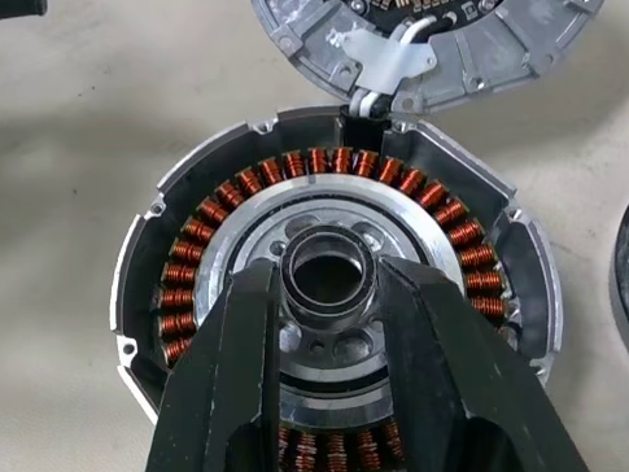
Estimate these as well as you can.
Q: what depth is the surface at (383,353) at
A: about 0.104 metres
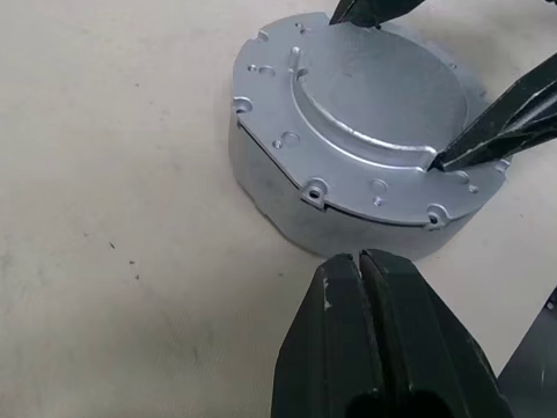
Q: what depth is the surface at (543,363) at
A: about 0.306 metres
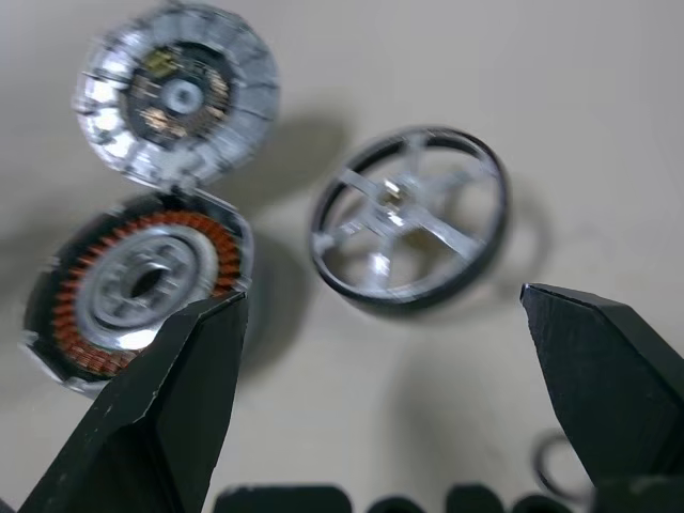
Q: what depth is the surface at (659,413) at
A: about 0.063 metres
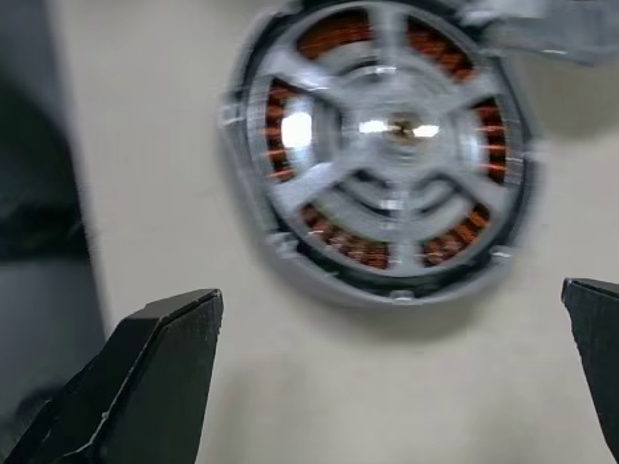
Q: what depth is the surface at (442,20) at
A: about 0.162 metres
